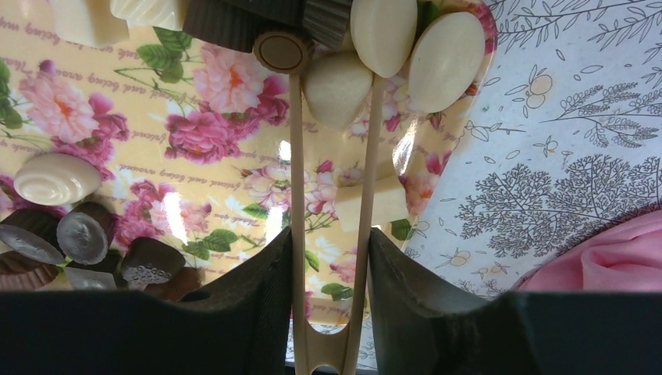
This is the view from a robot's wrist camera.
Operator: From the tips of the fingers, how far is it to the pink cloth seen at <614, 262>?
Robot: About 7.2 in.
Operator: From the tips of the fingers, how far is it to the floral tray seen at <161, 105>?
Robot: About 3.8 in.
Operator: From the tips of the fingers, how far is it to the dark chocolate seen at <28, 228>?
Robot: About 6.3 in.
